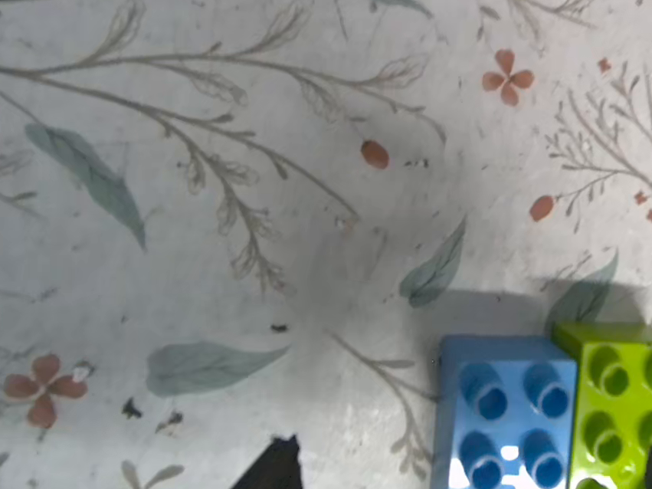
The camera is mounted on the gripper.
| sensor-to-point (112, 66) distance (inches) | 5 |
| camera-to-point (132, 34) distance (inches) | 5 |
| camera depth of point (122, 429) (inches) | 6 |
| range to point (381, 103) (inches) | 5 |
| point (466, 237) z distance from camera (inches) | 5 |
